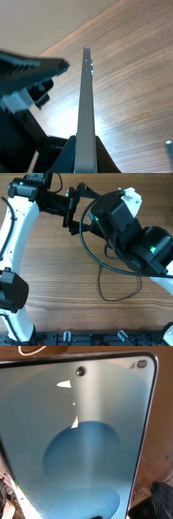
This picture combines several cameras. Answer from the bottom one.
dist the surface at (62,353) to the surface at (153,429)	60.1 cm.
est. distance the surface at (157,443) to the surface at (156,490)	84.2 cm.
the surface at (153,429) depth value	83.3 cm.
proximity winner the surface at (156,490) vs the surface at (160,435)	The surface at (156,490).
